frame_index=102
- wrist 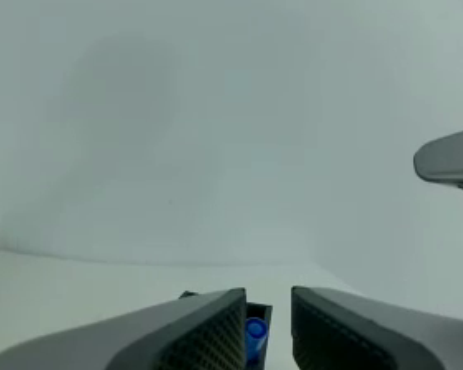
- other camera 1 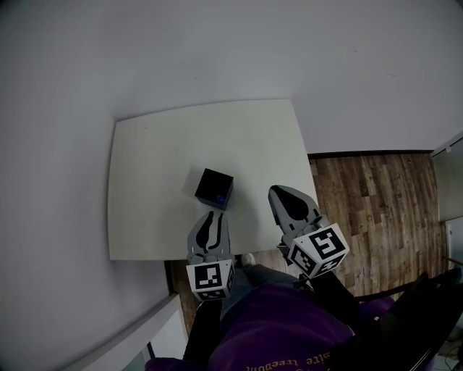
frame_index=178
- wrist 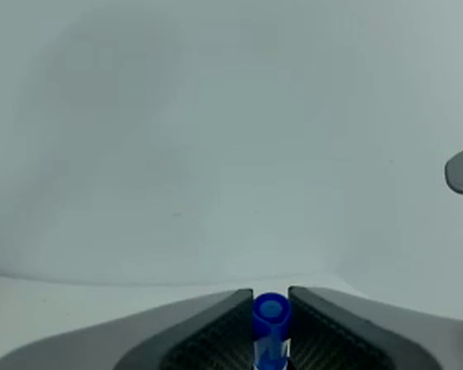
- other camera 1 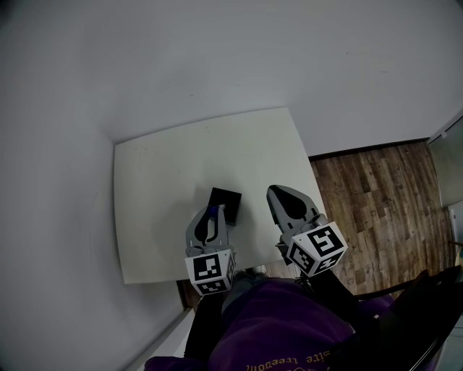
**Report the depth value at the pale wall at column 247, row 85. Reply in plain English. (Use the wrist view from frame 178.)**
It's 0.517 m away.

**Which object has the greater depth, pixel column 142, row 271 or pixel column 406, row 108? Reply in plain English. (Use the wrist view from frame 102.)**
Probably pixel column 406, row 108.

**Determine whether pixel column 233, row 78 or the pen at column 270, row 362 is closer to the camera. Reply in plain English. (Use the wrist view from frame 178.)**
Closer: the pen at column 270, row 362

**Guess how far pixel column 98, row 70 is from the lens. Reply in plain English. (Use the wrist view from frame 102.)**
I'd say 0.515 m.

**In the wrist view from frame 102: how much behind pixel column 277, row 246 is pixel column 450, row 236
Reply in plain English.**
by 0.161 m

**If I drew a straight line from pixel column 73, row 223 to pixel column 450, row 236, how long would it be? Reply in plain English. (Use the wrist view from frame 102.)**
It comes to 1.287 m.

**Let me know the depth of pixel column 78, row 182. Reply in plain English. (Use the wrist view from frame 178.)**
Pixel column 78, row 182 sits about 0.461 m away.

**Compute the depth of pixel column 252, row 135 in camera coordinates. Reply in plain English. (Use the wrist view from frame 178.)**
Depth: 0.529 m.

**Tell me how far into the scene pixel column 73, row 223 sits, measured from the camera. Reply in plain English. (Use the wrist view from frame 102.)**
Maybe 0.529 m.

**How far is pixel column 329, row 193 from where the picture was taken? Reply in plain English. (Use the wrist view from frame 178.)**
Its depth is about 0.587 m.

